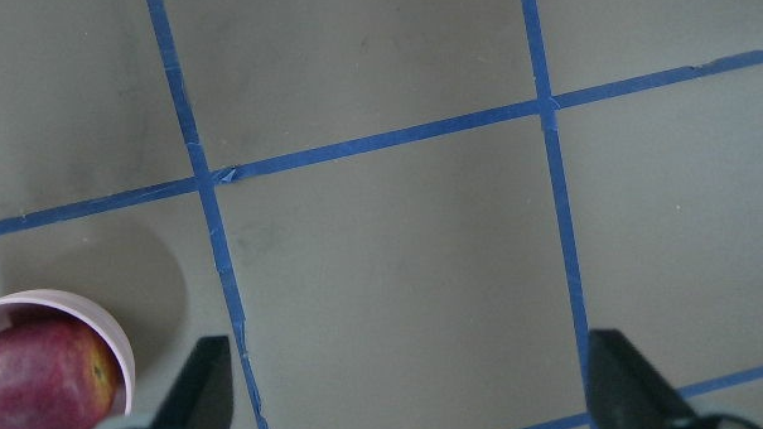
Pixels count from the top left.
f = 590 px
To line the gripper up with the apple, it needs to move 0.20 m to the left.
In the gripper's forward direction, the gap from the tips to the apple measures 0.17 m.
Seen from the hand camera, aiming at the apple calls for a shift down.
